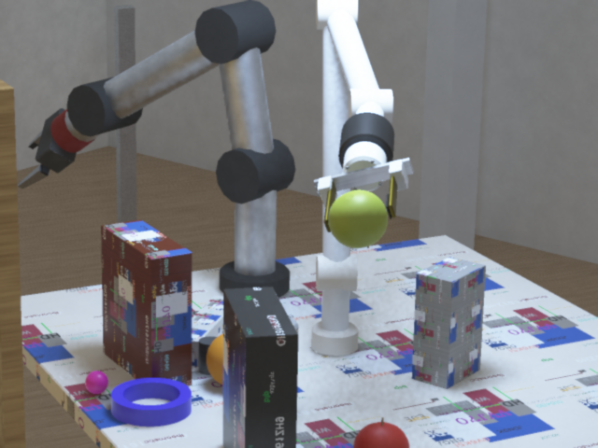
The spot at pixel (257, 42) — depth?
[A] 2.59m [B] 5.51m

A

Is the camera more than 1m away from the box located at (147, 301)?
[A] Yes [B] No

A

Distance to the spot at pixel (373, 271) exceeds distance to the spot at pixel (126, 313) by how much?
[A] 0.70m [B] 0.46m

B

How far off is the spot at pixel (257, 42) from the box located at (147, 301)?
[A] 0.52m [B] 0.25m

A

